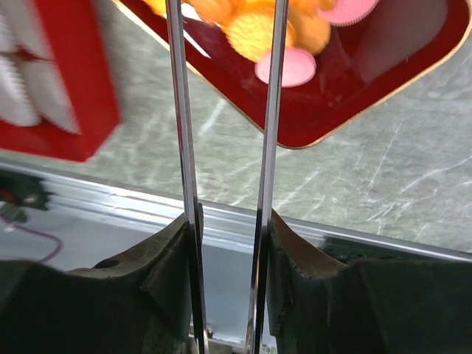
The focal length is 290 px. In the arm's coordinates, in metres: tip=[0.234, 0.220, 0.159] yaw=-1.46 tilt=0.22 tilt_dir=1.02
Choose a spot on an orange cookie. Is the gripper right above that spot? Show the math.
Orange cookie: at (312, 29)
Going straight down, the gripper lands at: (265, 85)
Gap right in the picture: about 0.033 m
Gap up in the picture: about 0.053 m
Picture right, in the arm's axes = (cos(yaw), sin(yaw)) = (cos(-1.46), sin(-1.46)) = (0.111, -0.994)
Picture up, in the arm's axes = (-sin(yaw), cos(yaw)) = (0.994, 0.111)
Move = gap right * picture right + gap up * picture up = 0.033 * (0.111, -0.994) + 0.053 * (0.994, 0.111) = (0.056, -0.027) m
Target = tip + move = (0.234, 0.220) + (0.056, -0.027) = (0.290, 0.193) m
Distance to move = sqrt(0.056^2 + (-0.027)^2) = 0.062 m
Lined up (within 0.02 m)? 0.062 >= 0.02, so no
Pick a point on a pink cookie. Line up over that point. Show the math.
Pink cookie: at (348, 12)
Going straight down, the gripper lands at: (265, 85)
Gap right in the picture: about 0.054 m
Gap up in the picture: about 0.066 m
Picture right, in the arm's axes = (cos(yaw), sin(yaw)) = (cos(-1.46), sin(-1.46)) = (0.111, -0.994)
Picture up, in the arm's axes = (-sin(yaw), cos(yaw)) = (0.994, 0.111)
Move = gap right * picture right + gap up * picture up = 0.054 * (0.111, -0.994) + 0.066 * (0.994, 0.111) = (0.072, -0.046) m
Target = tip + move = (0.234, 0.220) + (0.072, -0.046) = (0.306, 0.174) m
Distance to move = sqrt(0.072^2 + (-0.046)^2) = 0.085 m
Lined up before the move (within 0.02 m)? 0.085 >= 0.02, so no
